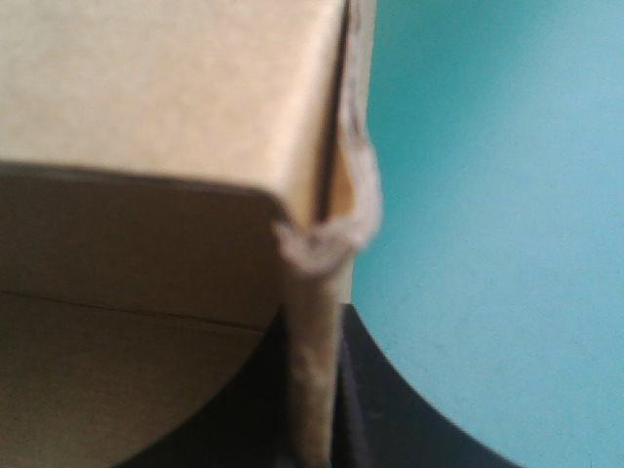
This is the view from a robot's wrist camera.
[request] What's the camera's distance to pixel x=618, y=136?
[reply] roughly 28.8 centimetres
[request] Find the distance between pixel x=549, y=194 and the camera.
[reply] roughly 27.0 centimetres
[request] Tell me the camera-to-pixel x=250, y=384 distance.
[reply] roughly 8.1 centimetres
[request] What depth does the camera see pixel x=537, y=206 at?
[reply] roughly 26.6 centimetres
